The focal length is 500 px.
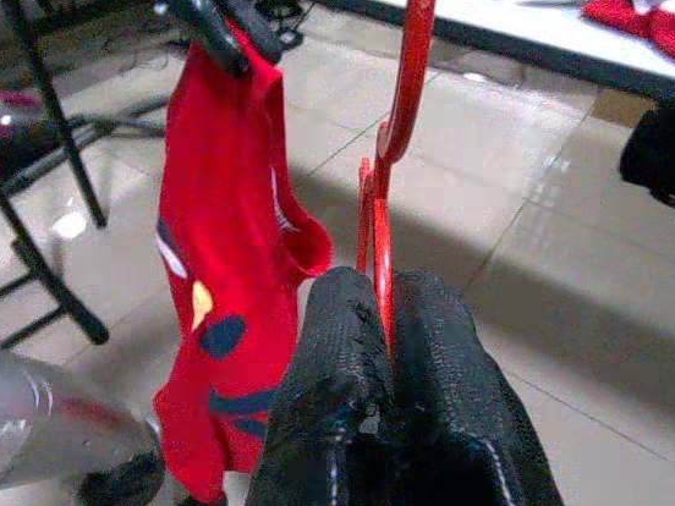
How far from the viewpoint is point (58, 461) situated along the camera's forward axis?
400 mm

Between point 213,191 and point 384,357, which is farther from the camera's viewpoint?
point 213,191

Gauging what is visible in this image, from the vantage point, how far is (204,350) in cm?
36.5

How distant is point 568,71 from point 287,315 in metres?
0.285

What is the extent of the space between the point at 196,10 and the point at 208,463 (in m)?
0.373

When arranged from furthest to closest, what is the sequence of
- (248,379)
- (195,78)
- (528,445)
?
(248,379), (195,78), (528,445)

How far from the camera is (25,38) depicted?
2.961 ft

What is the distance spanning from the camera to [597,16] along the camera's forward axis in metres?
0.395

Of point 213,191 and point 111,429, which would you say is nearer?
point 213,191

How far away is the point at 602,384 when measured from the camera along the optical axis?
3.010 feet

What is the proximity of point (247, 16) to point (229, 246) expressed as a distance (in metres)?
0.139

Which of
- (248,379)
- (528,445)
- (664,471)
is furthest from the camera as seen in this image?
(664,471)

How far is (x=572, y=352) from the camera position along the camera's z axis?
3.173 ft

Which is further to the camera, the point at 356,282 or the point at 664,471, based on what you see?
the point at 664,471

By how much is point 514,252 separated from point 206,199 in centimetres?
100.6

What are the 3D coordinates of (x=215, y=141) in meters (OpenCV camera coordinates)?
(-0.069, -0.062, 0.278)

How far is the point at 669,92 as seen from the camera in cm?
34.4

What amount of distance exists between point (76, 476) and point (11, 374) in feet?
0.560

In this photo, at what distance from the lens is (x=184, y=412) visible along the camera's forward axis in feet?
1.399

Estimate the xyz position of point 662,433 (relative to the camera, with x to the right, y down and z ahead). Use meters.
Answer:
(0.572, 0.318, 0.850)

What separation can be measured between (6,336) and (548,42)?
1119 millimetres

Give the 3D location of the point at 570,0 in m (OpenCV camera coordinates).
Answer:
(0.200, -0.217, 0.421)

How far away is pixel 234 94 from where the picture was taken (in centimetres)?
25.7
